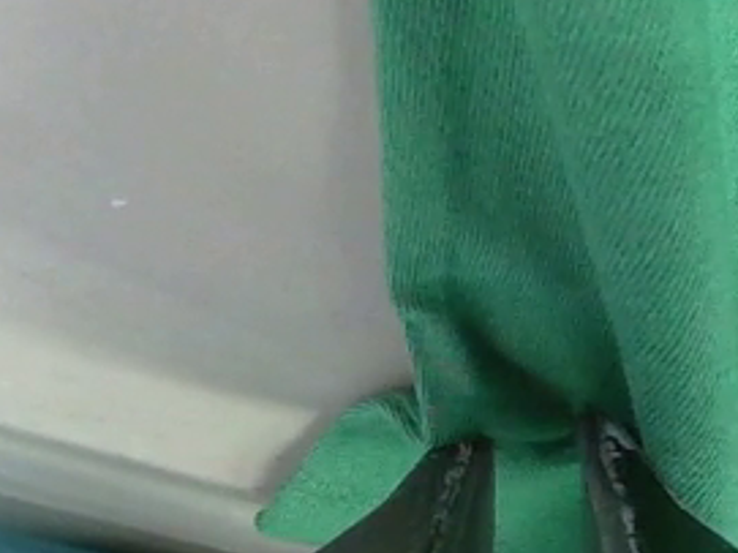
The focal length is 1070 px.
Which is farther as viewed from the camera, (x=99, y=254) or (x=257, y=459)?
(x=257, y=459)

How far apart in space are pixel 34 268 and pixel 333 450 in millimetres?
47

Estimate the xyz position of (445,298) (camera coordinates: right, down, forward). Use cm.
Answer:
(0.9, 0.3, 12.5)

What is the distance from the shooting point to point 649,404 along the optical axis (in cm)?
12.6

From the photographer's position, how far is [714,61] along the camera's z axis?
0.096 metres

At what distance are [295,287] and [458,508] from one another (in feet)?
0.107

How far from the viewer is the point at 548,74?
9.8 cm

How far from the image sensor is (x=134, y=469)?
169 millimetres

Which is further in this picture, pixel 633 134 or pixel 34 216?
pixel 34 216

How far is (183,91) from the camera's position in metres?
0.106

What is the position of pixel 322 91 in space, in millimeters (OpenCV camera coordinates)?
(-4, -17, 102)

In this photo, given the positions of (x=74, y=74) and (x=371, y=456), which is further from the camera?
(x=371, y=456)

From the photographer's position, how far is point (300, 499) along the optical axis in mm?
163

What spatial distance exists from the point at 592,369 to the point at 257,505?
0.216ft

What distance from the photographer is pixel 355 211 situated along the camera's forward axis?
0.374 feet

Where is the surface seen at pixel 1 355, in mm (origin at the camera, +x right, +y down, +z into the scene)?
(-48, 11, 150)

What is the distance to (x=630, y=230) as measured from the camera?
0.108 m

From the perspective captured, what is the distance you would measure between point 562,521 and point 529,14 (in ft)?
0.275

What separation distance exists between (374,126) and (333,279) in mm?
23

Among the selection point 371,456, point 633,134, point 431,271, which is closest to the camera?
point 633,134

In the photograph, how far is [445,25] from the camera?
0.098 m

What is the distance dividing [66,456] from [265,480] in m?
0.031

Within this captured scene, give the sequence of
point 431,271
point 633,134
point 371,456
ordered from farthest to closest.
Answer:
point 371,456 → point 431,271 → point 633,134
